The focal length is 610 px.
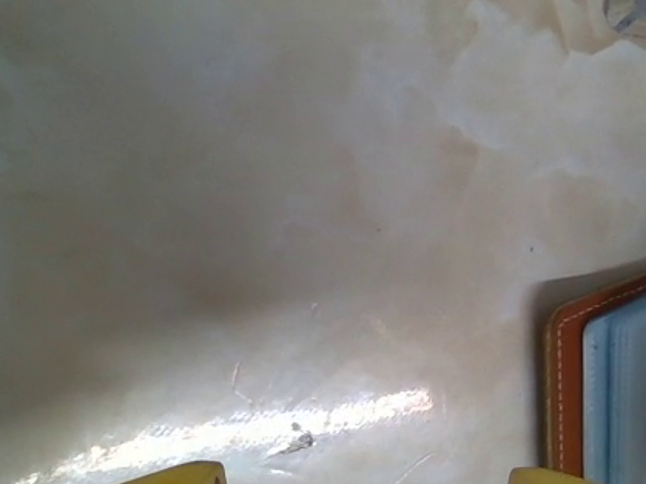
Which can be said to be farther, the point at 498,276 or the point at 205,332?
the point at 498,276

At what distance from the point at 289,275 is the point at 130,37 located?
0.169 ft

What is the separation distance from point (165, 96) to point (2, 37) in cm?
2.6

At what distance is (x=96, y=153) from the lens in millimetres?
106

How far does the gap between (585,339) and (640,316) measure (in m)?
0.018

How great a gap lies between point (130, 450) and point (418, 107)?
0.296 feet

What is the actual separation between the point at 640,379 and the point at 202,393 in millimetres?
113

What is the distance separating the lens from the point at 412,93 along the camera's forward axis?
128 millimetres

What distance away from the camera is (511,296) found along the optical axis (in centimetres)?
14.7

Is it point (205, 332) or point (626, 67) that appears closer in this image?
point (205, 332)

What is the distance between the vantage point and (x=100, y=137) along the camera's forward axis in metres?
0.106

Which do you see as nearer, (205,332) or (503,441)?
(205,332)

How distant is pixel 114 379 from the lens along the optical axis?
0.113 metres

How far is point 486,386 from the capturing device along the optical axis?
0.149 m

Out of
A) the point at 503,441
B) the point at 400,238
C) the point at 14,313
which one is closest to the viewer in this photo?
the point at 14,313

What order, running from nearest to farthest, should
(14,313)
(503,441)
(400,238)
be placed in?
(14,313), (400,238), (503,441)

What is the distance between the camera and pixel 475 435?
0.150m

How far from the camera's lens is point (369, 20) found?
12.2 cm

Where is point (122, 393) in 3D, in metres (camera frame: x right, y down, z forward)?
(-0.037, 0.028, 0.114)

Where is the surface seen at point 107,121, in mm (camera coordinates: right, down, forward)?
(-36, -20, 106)

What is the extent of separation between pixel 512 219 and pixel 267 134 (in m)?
0.064

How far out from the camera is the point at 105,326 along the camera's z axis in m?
0.111

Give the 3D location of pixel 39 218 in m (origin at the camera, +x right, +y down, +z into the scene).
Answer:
(-0.047, -0.004, 0.105)
